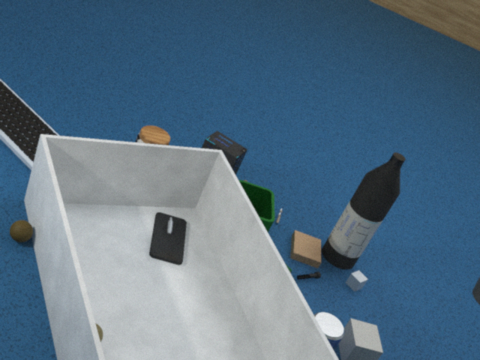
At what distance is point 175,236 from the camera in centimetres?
145.4

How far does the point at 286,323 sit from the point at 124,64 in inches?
43.18

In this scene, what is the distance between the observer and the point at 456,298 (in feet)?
5.52

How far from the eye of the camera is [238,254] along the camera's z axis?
138.8 centimetres

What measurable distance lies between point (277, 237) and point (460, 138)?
123.5 centimetres

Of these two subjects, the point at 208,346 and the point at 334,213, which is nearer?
the point at 208,346

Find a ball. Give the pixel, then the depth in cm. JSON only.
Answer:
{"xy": [21, 231], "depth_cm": 126.2}

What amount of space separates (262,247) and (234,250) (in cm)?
11.0

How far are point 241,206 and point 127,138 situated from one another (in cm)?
46.3

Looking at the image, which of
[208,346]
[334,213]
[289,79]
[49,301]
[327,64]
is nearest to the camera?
[49,301]

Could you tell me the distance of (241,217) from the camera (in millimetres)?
1389

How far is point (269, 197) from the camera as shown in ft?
5.33

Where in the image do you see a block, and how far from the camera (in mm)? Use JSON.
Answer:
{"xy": [356, 280], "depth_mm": 1541}

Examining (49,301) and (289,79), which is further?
(289,79)

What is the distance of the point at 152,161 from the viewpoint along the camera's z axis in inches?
56.42

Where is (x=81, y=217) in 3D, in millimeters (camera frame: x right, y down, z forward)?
(-333, 79, 1402)

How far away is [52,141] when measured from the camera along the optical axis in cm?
130.6

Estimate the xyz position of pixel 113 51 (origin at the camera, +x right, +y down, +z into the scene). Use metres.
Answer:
(-0.390, -0.397, 2.063)

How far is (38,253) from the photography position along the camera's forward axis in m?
1.26
